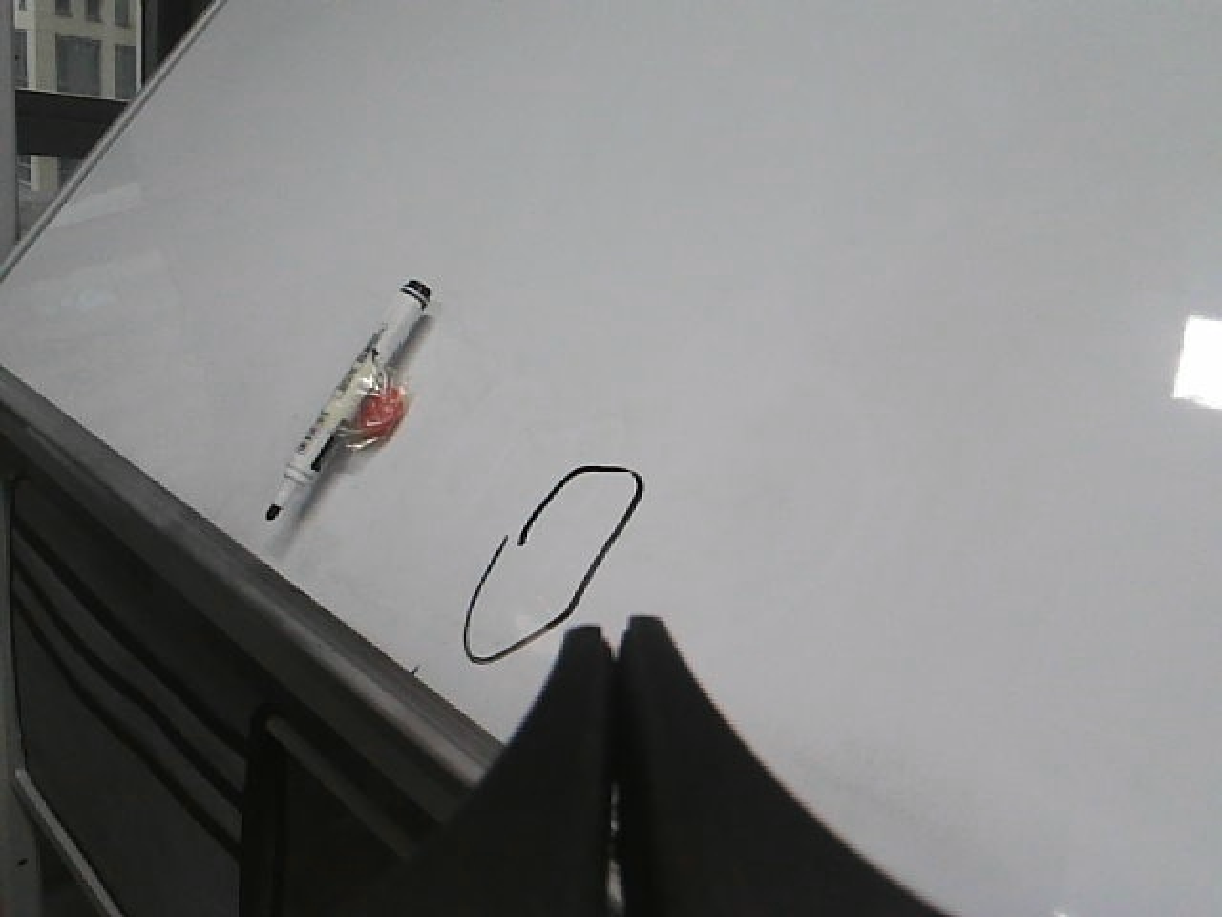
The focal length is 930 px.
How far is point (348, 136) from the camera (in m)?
0.60
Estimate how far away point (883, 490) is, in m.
0.34
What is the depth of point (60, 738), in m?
0.80
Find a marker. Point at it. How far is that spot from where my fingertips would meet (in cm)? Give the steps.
Where the fingertips would meet: at (624, 692), depth ≈ 11.7 cm
Marker: at (409, 306), depth ≈ 47.1 cm
Forward = object depth − fingertip depth = 47.1 − 11.7 = 35.4 cm
Right of the fingertips ≈ -10.6 cm
Down from the fingertips ≈ -9.8 cm
Straight-line distance = √(forward² + right² + down²) = √(35.4² + (-10.6)² + (-9.8)²) = 38.2 cm
